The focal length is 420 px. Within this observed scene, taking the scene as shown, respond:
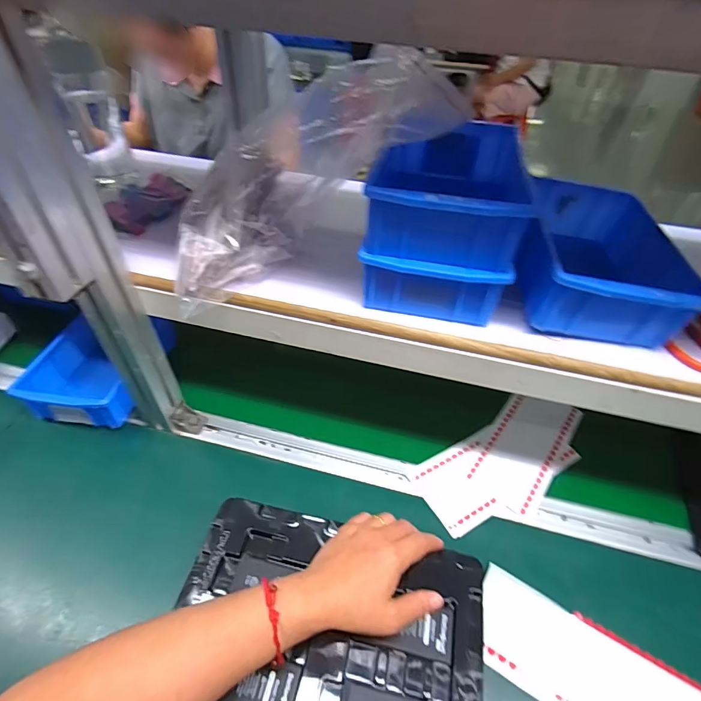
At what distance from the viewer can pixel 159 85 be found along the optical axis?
0.930m

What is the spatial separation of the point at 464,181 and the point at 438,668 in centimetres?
48.7

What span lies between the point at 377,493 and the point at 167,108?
3.172 ft

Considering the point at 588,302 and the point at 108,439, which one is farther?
the point at 108,439

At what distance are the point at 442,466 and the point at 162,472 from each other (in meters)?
0.354

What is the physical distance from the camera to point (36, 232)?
32.5 cm

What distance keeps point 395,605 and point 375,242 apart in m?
0.313

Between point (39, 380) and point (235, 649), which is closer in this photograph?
point (235, 649)

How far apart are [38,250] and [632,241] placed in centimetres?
55.4

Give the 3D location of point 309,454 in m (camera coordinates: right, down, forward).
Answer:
(-0.054, 0.138, 0.557)

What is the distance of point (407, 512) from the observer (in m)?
0.500

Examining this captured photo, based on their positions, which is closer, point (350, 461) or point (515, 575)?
point (515, 575)

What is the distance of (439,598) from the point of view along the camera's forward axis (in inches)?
15.09

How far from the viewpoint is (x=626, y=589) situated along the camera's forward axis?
0.448m

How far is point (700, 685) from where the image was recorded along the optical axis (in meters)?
0.380

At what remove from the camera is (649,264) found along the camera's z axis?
397 mm

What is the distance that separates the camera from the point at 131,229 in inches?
18.94

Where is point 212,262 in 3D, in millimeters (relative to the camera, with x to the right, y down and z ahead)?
(-132, -84, 401)

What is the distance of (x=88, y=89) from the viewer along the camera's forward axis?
0.518 m

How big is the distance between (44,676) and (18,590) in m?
0.184

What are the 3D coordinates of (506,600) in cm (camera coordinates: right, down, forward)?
(16.0, 25.6, 42.7)

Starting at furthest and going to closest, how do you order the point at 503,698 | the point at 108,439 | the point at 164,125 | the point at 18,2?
1. the point at 164,125
2. the point at 108,439
3. the point at 503,698
4. the point at 18,2

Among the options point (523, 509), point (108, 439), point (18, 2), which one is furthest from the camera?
point (108, 439)
